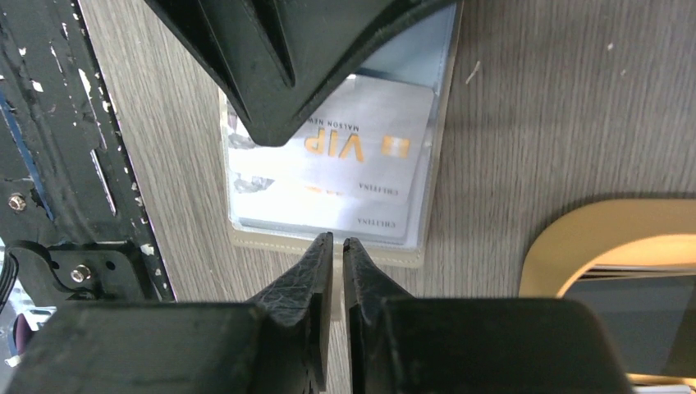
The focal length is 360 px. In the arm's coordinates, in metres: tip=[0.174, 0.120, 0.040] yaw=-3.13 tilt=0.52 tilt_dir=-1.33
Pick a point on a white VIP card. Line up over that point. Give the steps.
White VIP card: pixel (351, 152)
Going straight down, the gripper lands at: (344, 220)
Gap right in the image ~ 0.003 m
Gap up in the image ~ 0.034 m
Image right, in the arm's axes = (cos(yaw), sin(yaw)) = (cos(-3.13), sin(-3.13)) = (-1.000, -0.012)
Image up, in the arm's axes = (-sin(yaw), cos(yaw)) = (0.012, -1.000)
Move = gap right * image right + gap up * image up = 0.003 * (-1.000, -0.012) + 0.034 * (0.012, -1.000) = (-0.003, -0.034) m
New position = tip + move = (0.174, 0.120) + (-0.003, -0.034) = (0.171, 0.086) m
Distance to move = sqrt((-0.003)**2 + (-0.034)**2) = 0.034 m
Lined up already (within 0.02 m)? 0.034 >= 0.02, so no
